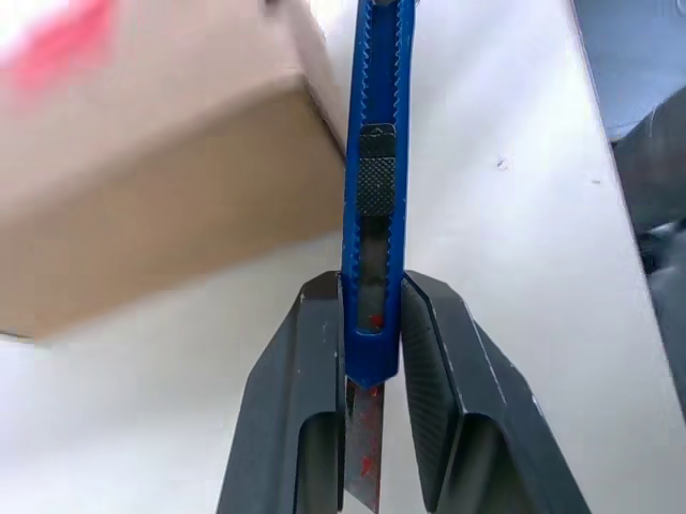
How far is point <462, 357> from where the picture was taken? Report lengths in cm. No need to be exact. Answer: 7
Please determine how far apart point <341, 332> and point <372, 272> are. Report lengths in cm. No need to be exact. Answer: 2
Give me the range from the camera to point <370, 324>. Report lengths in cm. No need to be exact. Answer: 9
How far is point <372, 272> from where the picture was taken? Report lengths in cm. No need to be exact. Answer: 9
